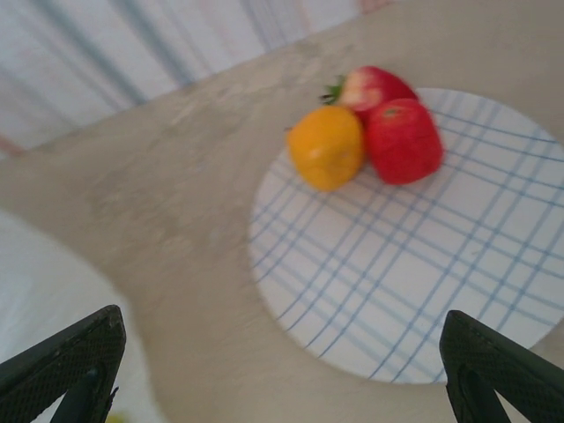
For the plate @ (423, 273) versus pixel (177, 48), closer to the camera is the plate @ (423, 273).
The 3D distance between the orange fruit @ (326, 146) and pixel (177, 48) comes to 11.4 inches.
The real-world distance between pixel (345, 121) and the plate @ (423, 273) is approximately 5.1 inches.
